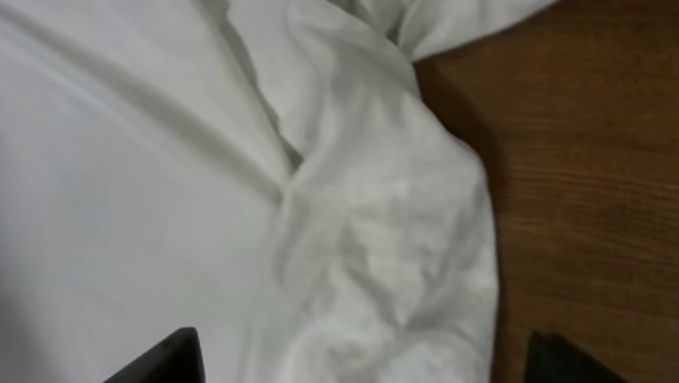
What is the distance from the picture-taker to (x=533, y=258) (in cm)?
24.1

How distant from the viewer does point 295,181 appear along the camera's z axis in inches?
10.91

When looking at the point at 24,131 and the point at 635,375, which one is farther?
the point at 24,131

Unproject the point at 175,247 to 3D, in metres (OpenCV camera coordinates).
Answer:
(-0.099, 0.033, 0.321)

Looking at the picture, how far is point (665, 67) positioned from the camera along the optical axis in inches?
8.46

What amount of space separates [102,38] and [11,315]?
0.202m

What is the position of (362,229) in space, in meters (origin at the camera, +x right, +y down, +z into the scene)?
(0.012, 0.019, 0.265)

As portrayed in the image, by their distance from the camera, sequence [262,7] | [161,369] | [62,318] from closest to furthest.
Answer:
1. [161,369]
2. [262,7]
3. [62,318]

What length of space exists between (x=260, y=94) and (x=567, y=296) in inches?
7.54

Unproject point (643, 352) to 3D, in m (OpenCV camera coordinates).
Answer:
(0.137, 0.072, 0.225)

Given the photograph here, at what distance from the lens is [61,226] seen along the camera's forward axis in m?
0.355

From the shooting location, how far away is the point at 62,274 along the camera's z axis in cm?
35.7

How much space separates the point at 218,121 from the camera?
0.305m

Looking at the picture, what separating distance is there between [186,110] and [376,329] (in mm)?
170

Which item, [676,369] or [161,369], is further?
[676,369]

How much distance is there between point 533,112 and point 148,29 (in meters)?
0.232

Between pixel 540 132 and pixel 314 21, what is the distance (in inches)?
5.00

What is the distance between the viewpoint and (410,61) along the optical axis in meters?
0.257

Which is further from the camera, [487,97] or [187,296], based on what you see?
[187,296]

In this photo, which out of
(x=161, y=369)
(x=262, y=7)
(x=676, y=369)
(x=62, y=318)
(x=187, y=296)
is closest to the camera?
(x=161, y=369)

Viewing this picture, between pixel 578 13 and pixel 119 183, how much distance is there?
281 millimetres

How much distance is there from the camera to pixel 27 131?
1.181 feet

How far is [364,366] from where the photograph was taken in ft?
0.878
